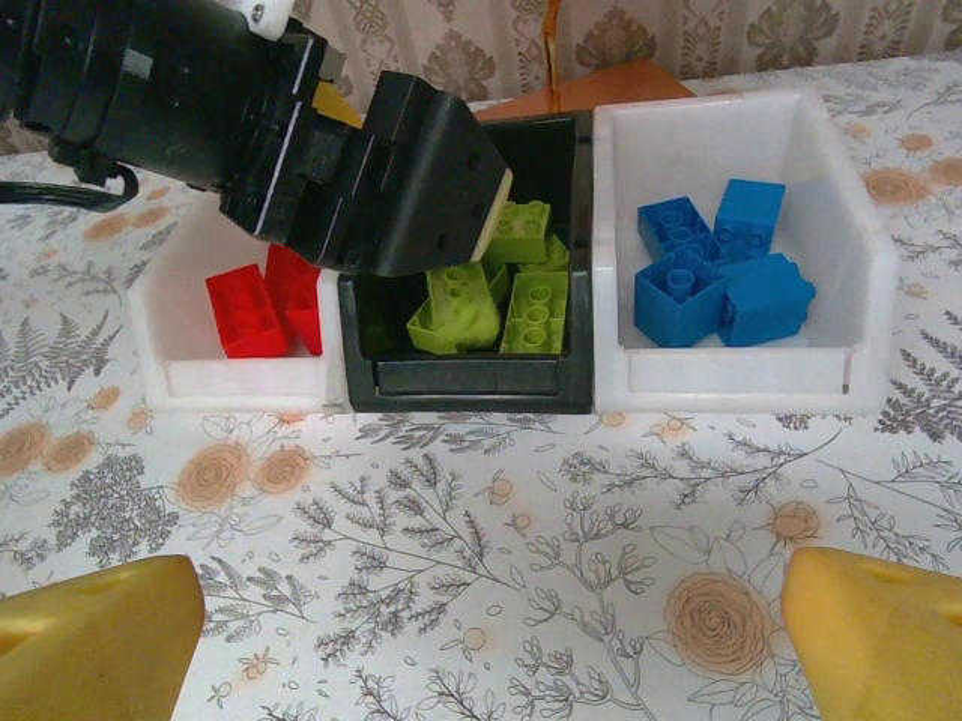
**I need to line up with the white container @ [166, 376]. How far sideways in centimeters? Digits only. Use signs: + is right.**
-17

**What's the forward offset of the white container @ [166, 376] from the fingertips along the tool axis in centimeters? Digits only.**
22

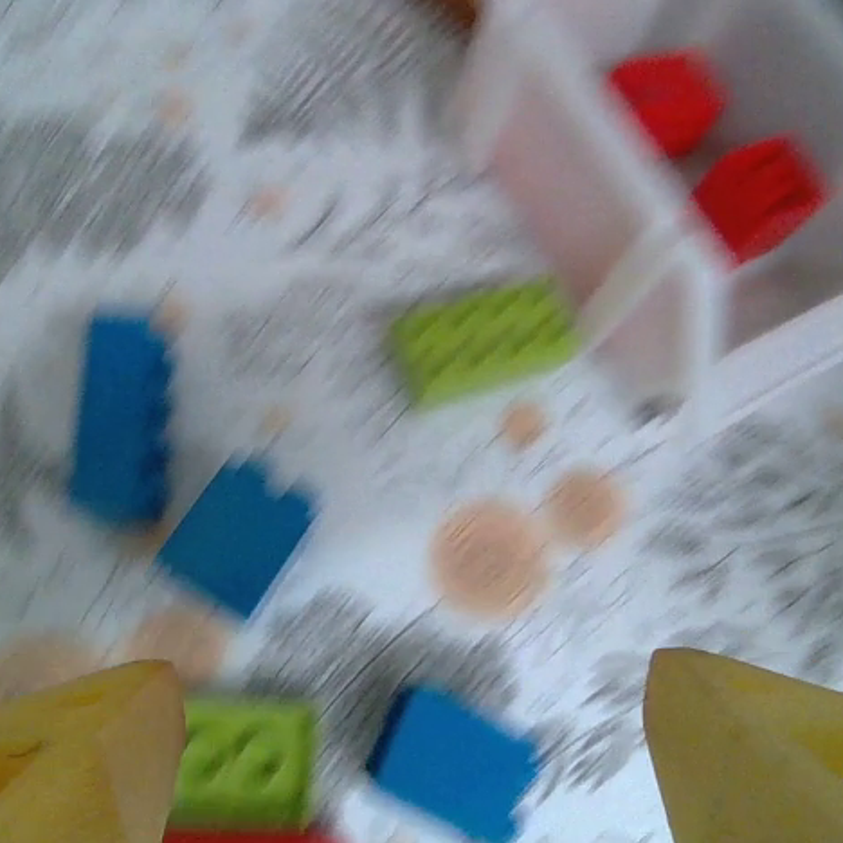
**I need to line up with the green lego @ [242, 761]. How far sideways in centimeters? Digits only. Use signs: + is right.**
-5

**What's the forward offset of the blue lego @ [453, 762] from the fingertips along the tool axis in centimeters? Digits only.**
6

